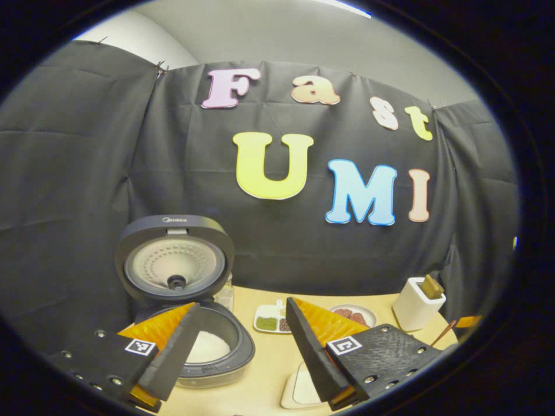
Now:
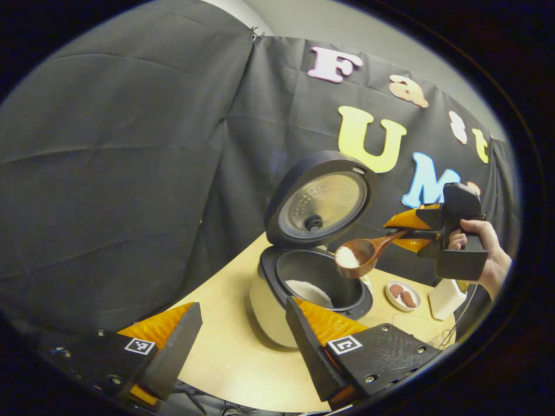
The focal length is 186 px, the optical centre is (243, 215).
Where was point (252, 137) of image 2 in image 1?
[154, 190]
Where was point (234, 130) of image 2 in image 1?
[137, 186]
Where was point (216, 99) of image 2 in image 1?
[116, 157]
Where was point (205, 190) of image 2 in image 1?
hidden
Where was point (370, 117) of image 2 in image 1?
[268, 138]
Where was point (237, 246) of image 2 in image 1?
hidden
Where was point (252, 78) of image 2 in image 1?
[149, 125]
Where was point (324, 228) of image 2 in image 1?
[197, 284]
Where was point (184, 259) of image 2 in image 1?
[125, 314]
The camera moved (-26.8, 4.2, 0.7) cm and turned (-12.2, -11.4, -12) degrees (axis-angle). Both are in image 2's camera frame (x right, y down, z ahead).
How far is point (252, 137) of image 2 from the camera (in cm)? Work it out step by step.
In image 1: (154, 190)
Lens distortion: too large to triangulate
Estimated depth ≈ 86.2 cm
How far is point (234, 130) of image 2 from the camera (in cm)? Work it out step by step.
In image 1: (137, 186)
Lens distortion: too large to triangulate
Estimated depth ≈ 87.7 cm
